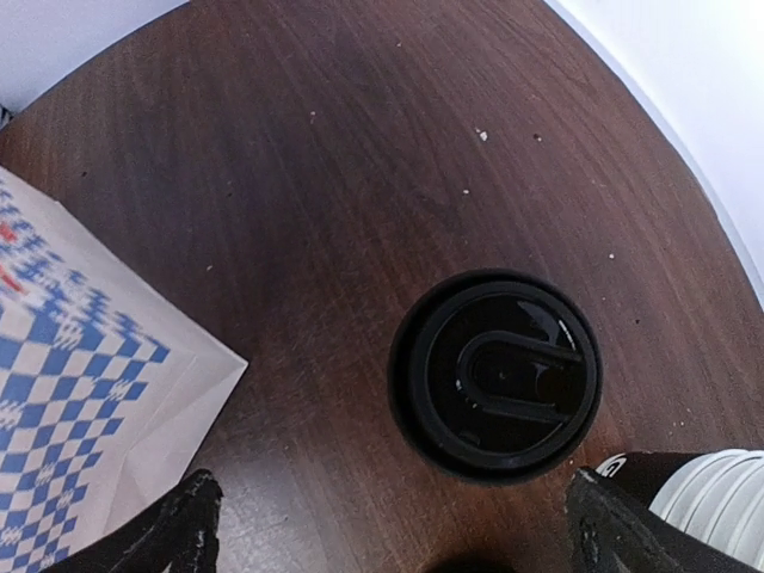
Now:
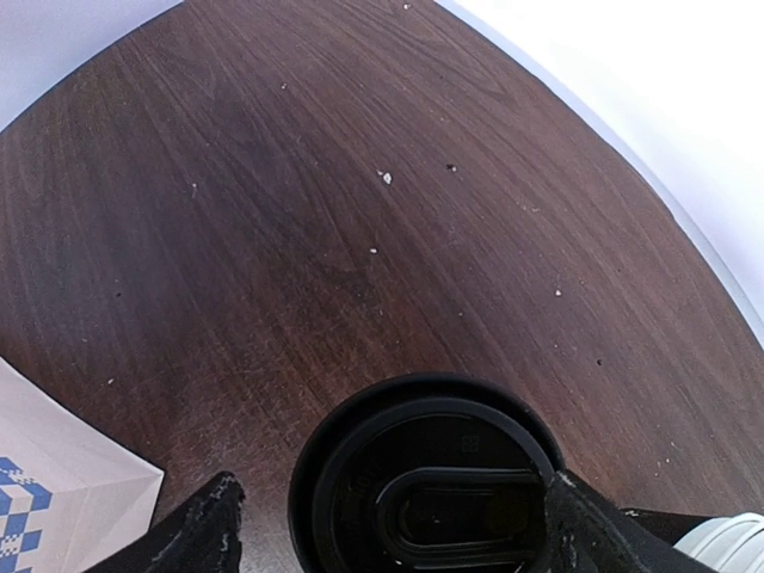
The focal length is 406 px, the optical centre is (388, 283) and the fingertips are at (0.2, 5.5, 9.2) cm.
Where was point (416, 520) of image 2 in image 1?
[487, 372]
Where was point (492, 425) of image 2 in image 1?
[556, 313]
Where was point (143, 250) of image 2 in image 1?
[259, 159]
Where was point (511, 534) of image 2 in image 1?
[554, 402]
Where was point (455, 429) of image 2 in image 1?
[528, 309]
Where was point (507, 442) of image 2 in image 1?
[565, 328]
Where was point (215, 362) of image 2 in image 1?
[315, 261]
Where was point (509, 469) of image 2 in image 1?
[563, 347]
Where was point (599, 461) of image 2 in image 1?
[625, 407]
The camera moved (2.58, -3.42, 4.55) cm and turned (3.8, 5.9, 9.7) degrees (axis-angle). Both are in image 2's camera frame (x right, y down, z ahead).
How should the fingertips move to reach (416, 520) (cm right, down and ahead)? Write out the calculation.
In image 1: (487, 372)
Lens distortion: too large to triangulate
Depth by eye ≈ 10.4 cm
Right of the camera ≈ 0.8 cm
Down from the camera ≈ 6.9 cm
From the fingertips = (right, down, depth) - fingertips = (0.8, 6.9, 10.4) - (0.2, 5.5, 9.2) = (0.6, 1.4, 1.2) cm
Would the fingertips close on that exact spot? no
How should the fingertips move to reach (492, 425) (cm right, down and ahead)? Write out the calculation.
In image 1: (556, 313)
Lens distortion: too large to triangulate
Depth by eye ≈ 11.5 cm
Right of the camera ≈ 3.2 cm
Down from the camera ≈ 4.3 cm
From the fingertips = (right, down, depth) - fingertips = (3.2, 4.3, 11.5) - (0.2, 5.5, 9.2) = (3.0, -1.2, 2.3) cm
Would the fingertips close on that exact spot? no
